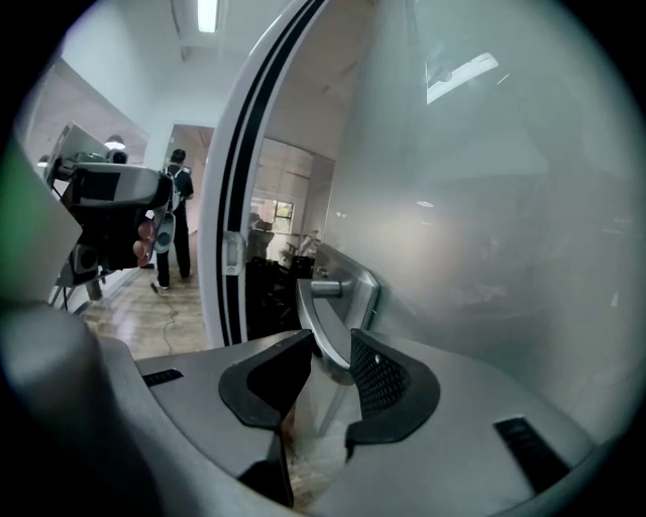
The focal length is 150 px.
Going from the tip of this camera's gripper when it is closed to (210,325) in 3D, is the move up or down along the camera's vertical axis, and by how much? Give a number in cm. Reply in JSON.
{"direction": "down", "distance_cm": 6.4}

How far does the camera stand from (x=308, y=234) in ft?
10.49

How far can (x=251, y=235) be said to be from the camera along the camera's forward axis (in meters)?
2.61

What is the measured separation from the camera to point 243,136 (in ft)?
0.55

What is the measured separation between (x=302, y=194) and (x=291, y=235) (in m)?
0.85

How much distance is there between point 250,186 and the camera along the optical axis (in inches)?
7.83

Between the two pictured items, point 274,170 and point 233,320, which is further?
point 274,170

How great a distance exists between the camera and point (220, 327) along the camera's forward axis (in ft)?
0.70

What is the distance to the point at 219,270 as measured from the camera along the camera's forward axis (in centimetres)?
20.1

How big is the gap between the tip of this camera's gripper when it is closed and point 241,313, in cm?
20.3

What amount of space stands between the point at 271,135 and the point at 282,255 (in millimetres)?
2277

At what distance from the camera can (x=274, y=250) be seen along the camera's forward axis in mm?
2928

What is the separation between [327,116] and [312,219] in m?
2.20

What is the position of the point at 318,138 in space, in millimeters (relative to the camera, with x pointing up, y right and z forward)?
(2306, -156, 2550)

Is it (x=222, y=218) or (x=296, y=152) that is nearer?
(x=222, y=218)

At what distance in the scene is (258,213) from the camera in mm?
2555

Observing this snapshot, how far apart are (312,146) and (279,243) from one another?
6.604 feet

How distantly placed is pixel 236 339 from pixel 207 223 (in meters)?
0.22

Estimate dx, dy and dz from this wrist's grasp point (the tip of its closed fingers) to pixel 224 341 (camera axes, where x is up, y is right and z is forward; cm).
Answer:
(-10.3, -17.9, 12.0)

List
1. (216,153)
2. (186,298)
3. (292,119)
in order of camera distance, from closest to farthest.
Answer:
(216,153) → (186,298) → (292,119)

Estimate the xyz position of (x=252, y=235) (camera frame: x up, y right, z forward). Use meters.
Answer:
(0.379, -1.349, 2.622)

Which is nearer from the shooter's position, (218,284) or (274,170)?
(218,284)

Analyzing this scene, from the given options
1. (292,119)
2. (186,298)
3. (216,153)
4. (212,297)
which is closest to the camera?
(216,153)

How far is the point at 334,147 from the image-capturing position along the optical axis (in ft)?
9.07

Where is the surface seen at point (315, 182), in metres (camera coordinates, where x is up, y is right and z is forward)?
(1.493, -0.220, 2.880)

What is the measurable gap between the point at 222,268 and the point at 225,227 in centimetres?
6.1
